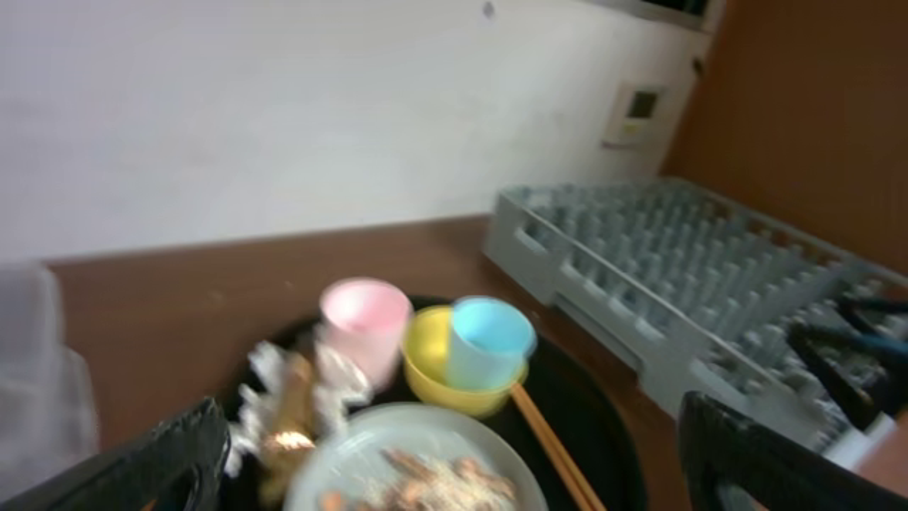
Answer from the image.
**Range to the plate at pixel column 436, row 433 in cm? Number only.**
41.0

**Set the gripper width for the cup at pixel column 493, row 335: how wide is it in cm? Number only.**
7.5

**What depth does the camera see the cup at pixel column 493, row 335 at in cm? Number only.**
44.3

